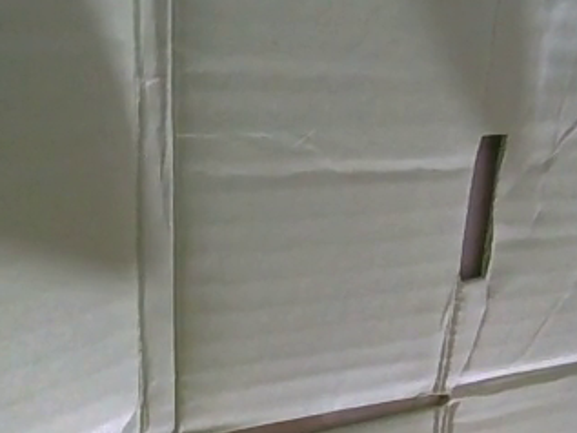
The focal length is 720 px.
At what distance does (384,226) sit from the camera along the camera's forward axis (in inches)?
3.67

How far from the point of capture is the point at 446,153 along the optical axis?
0.311 ft

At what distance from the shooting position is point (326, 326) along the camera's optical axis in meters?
0.093

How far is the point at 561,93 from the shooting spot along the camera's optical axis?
0.101 metres

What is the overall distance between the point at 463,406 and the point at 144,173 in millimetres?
60

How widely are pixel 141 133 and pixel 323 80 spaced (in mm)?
22

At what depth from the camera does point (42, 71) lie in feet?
0.236

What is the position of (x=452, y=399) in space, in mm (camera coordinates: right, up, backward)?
(24, -27, -105)

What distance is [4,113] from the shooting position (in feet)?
0.234

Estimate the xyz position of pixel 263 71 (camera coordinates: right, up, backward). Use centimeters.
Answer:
(-0.3, 1.6, -8.2)

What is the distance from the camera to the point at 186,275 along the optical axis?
0.083 metres

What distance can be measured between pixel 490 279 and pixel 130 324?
52 millimetres

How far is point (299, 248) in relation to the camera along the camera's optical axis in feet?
0.290

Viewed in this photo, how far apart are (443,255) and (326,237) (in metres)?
0.019

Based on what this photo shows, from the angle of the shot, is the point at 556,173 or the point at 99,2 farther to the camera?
the point at 556,173

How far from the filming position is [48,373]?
78mm

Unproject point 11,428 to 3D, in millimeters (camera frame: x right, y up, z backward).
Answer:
(-31, -24, -77)

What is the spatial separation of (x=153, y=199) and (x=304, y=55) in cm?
2.4

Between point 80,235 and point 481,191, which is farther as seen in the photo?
point 481,191
